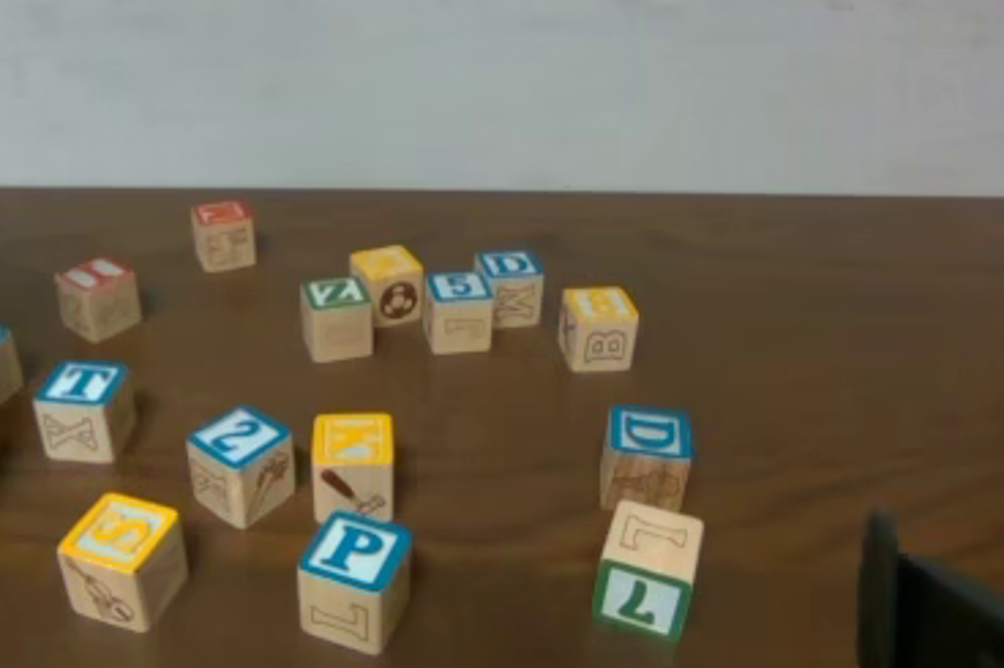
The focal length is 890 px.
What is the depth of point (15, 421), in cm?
39.4
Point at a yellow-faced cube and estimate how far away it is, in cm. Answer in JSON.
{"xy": [596, 323], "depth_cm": 42.6}
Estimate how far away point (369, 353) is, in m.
0.447
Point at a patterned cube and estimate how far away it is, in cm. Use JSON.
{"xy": [238, 448], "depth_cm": 33.4}
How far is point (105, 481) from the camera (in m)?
0.362
